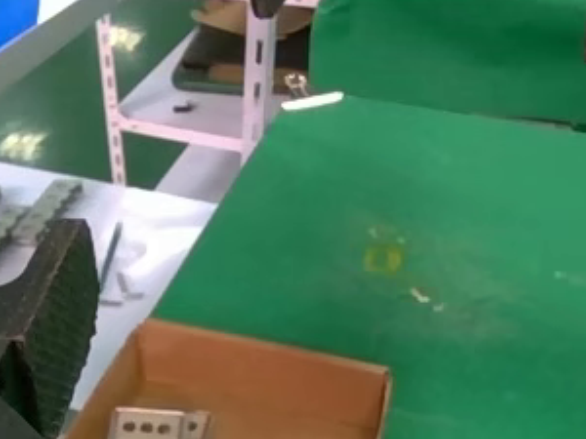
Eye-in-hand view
How far away does the spot at (94,116) sit from the point where this was shot?
A: 1375 millimetres
B: 6261 millimetres
C: 3777 millimetres
D: 2279 millimetres
D
How far away does the spot at (26,67) sit from the point where this was shot?
A: 447 millimetres
B: 1451 millimetres
C: 805 millimetres
A
How far away does the spot at (487,164) sit from the point where this was shot?
A: 862 millimetres
B: 580 millimetres
A
How far away does the spot at (143,354) sit from the point where this was shot?
A: 598 millimetres
B: 1273 millimetres
C: 2711 millimetres
A
